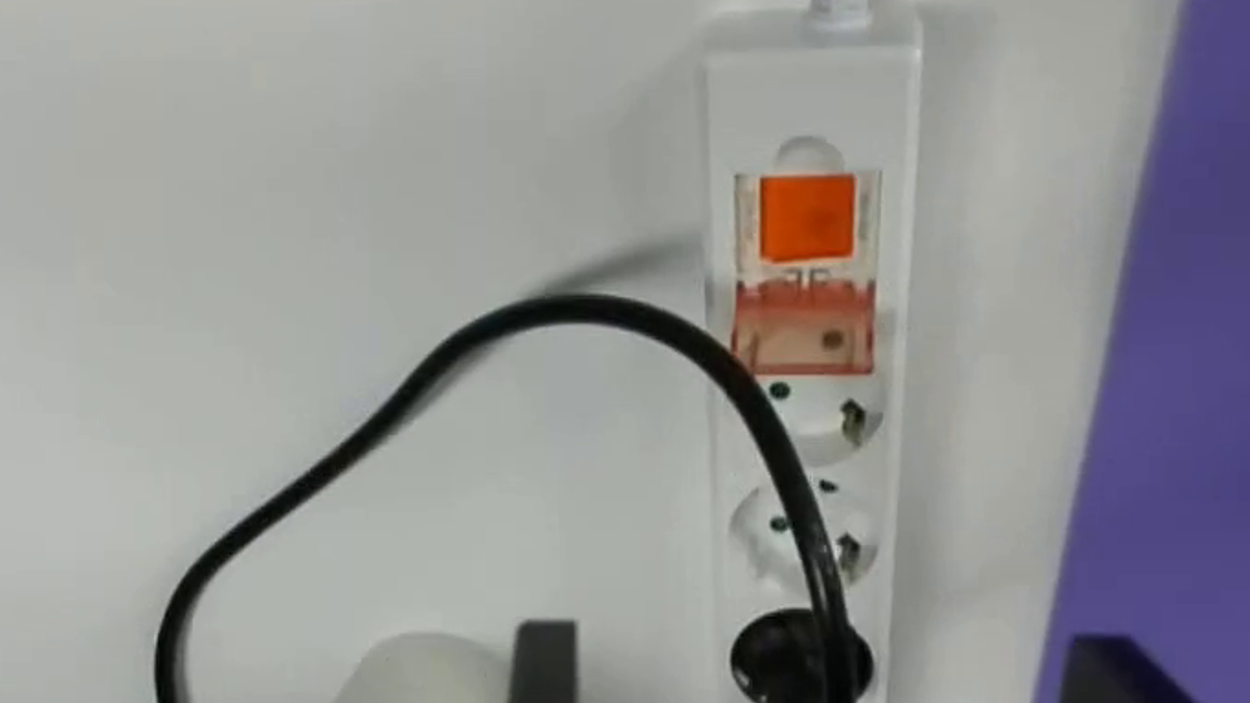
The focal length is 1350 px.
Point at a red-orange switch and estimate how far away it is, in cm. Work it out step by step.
Pixel: (810, 219)
Edge pixels: (758, 218), (856, 218)
Span in the image = 856 - 758 = 98 px
True span ≈ 2.2 cm
Distance from the camera = focal length * true span / span in the image = 1350 * 2.2 / 98 = 30.3 cm
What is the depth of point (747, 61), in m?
0.291
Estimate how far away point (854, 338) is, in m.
0.318
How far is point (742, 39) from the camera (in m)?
0.304
